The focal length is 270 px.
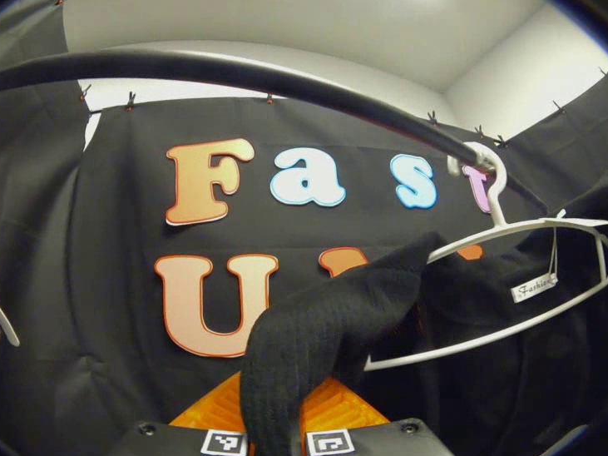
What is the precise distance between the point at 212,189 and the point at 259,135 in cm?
28.0

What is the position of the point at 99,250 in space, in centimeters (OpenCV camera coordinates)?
(-57.4, 7.0, 58.7)

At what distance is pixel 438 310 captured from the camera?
187 millimetres

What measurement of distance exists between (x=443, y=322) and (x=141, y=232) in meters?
0.744

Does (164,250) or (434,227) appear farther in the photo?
(434,227)

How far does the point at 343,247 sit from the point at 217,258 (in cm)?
34.0

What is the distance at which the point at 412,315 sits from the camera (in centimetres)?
19.2

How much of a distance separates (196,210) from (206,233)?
83 millimetres

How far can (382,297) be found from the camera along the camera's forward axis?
146 mm

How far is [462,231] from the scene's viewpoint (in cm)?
82.2

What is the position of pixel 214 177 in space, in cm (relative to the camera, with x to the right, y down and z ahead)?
(-26.1, -17.0, 73.6)

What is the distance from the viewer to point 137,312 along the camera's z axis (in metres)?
0.591

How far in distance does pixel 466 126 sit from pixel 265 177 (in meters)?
2.145

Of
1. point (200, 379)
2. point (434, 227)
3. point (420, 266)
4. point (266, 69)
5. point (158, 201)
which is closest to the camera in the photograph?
point (266, 69)

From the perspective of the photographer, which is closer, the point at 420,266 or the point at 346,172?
the point at 420,266

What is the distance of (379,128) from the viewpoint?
964 millimetres

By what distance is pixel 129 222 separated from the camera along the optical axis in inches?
25.76

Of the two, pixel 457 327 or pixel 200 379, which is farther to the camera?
pixel 200 379

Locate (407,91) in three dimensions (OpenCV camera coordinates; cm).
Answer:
(86.5, -124.1, 177.4)

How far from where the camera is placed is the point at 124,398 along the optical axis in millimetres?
474

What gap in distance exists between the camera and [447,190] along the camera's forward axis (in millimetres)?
888

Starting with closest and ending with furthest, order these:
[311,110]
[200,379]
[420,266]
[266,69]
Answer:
1. [266,69]
2. [420,266]
3. [200,379]
4. [311,110]

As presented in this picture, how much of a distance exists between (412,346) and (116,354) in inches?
29.48
